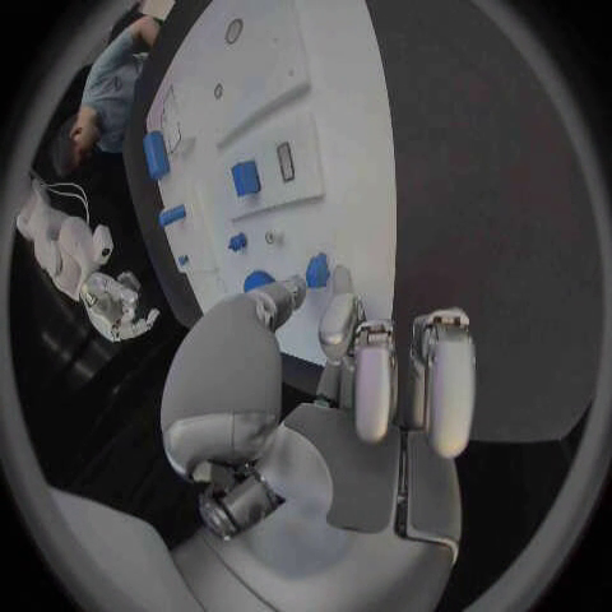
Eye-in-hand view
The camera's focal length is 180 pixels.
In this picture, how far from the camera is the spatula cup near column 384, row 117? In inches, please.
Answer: I don't see the spatula cup anywhere in the frame.
What distance separates point column 378, row 245 from the camera? In inches, please.
Answer: 4.7 inches or so.
Where in the image do you see a small blue peg, and how far from the camera (in inches)?
Answer: column 316, row 270, 5.3 inches
